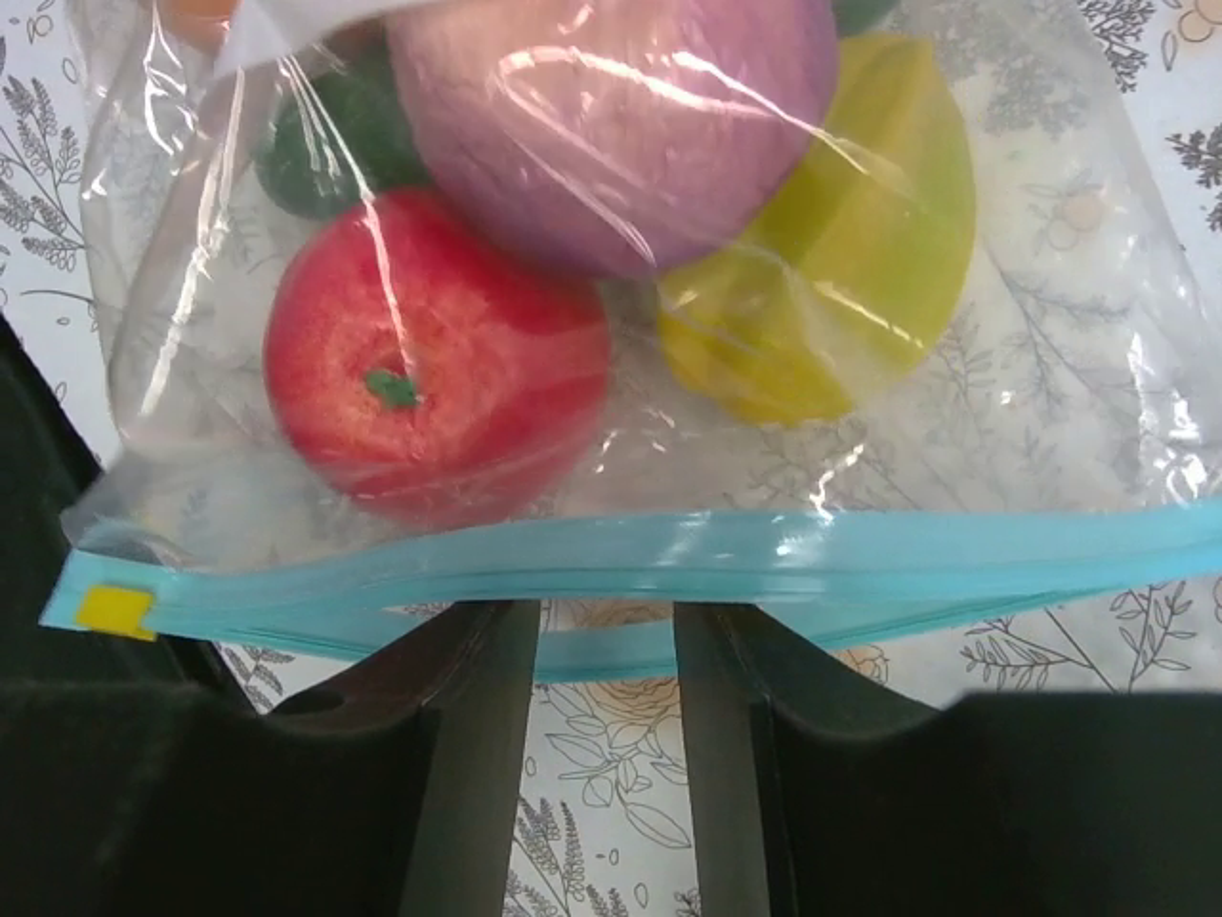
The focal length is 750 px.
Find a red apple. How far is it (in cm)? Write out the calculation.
Position in the image: (430, 373)
Endpoints: (285, 278), (573, 455)
Size in the image = sqrt((573 - 285)^2 + (455 - 278)^2) = 338 px
True size ≈ 7.3 cm
Depth = focal length * true size / size in the image = 750 * 7.3 / 338 = 16.2 cm
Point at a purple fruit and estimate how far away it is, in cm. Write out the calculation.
Position in the image: (611, 96)
Endpoints: (415, 139), (810, 139)
Size in the image = 810 - 415 = 395 px
True size ≈ 7.4 cm
Depth = focal length * true size / size in the image = 750 * 7.4 / 395 = 14.1 cm
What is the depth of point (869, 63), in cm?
15.4
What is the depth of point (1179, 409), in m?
0.19
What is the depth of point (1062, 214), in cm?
19.3
